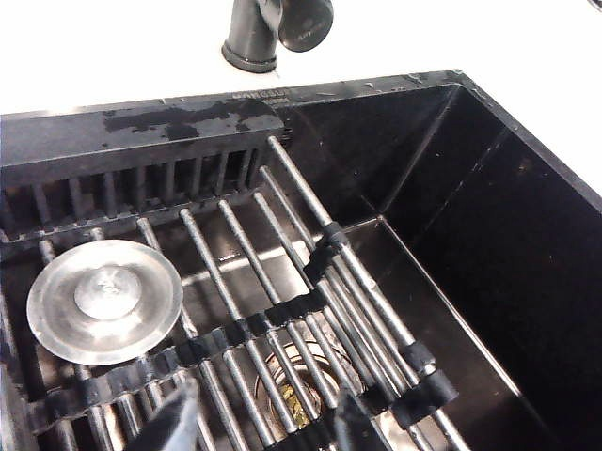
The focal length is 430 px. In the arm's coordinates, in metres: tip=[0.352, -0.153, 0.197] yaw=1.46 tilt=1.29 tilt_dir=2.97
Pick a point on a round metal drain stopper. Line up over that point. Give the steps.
Round metal drain stopper: pixel (105, 301)
Going straight down, the gripper lands: below the image
Offset right in the image ≈ -0.085 m
Offset up in the image ≈ 0.106 m
Image right, in the arm's axes = (cos(yaw), sin(yaw)) = (cos(1.46), sin(1.46)) = (0.111, 0.994)
Image up, in the arm's axes = (-sin(yaw), cos(yaw)) = (-0.994, 0.111)
Move = offset right · image right + offset up · image up = -0.085 · (0.111, 0.994) + 0.106 · (-0.994, 0.111) = (-0.115, -0.073) m
Goal = tip + move = (0.352, -0.153) + (-0.115, -0.073) = (0.237, -0.226) m
Distance to move = √((-0.115)² + (-0.073)²) = 0.136 m
Already lined up (within 0.02 m)? 0.136 ≥ 0.02, so no
